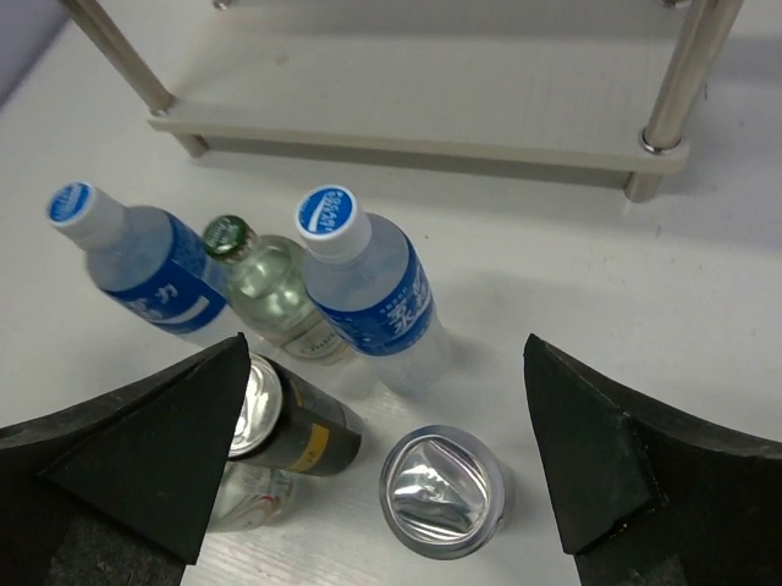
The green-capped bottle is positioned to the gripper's left.
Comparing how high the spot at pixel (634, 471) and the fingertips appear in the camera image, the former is lower.
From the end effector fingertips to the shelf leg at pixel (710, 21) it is 10 inches.
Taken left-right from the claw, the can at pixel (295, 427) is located 2 inches left.
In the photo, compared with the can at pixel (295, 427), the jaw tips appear higher.
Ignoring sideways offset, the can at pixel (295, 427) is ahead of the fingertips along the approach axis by 1 inch.
